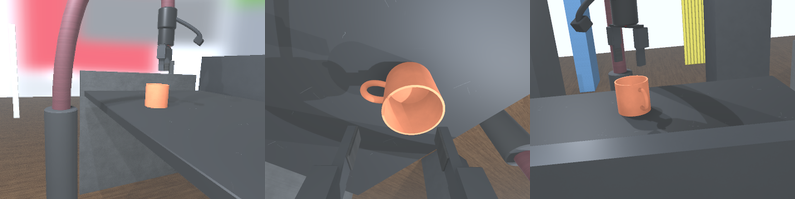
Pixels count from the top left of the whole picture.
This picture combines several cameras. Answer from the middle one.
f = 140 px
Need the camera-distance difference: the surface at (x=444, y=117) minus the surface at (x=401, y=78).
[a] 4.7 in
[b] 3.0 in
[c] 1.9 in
a
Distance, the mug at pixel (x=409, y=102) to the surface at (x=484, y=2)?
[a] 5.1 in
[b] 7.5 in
b
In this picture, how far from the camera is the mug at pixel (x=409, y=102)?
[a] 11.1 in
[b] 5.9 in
a
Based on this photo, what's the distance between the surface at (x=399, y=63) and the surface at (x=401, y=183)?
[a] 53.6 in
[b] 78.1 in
b
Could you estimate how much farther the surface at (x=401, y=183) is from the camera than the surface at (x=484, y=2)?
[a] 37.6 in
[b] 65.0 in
b
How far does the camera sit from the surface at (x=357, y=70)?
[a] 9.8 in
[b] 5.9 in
a
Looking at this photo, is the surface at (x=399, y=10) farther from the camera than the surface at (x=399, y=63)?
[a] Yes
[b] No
b
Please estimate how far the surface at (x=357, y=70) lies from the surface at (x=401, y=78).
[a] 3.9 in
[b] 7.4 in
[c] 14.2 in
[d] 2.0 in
a
